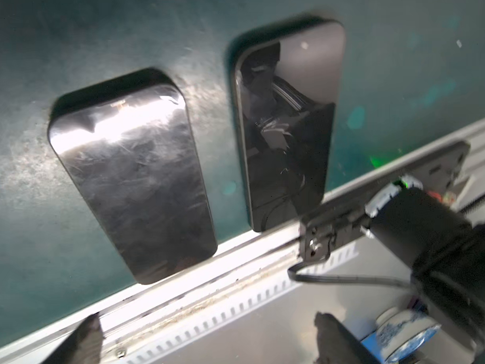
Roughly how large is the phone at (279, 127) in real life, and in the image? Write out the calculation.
Real size ≈ 14.2 cm
Edge pixels: (265, 230), (292, 32)
Apparent size = sqrt((292 - 265)^2 + (230 - 32)^2) = 200 px
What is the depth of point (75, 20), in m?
0.12
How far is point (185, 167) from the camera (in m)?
0.17
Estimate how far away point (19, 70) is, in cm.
11.9
